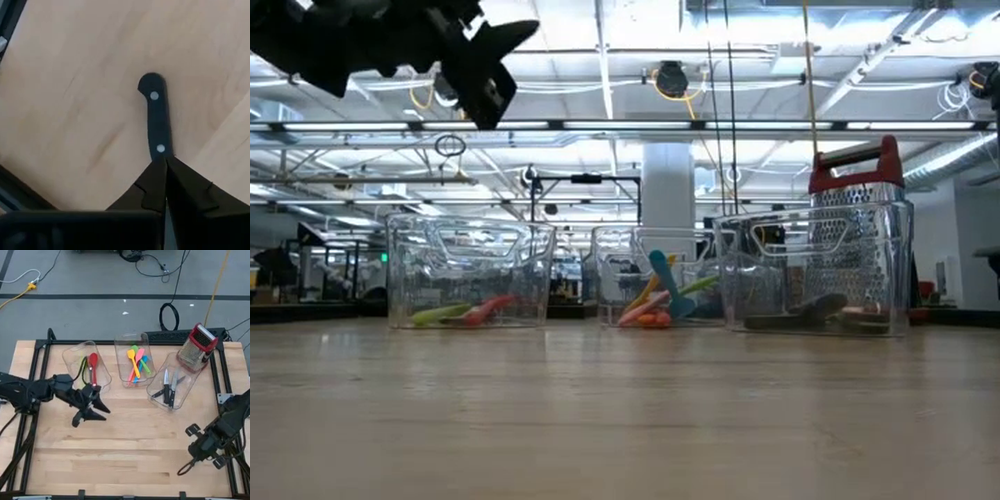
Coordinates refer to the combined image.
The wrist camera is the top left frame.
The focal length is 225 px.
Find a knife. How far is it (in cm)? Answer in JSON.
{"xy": [155, 114], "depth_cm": 16.4}
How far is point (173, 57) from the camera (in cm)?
16.5
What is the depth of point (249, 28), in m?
0.15
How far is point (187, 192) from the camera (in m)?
0.07
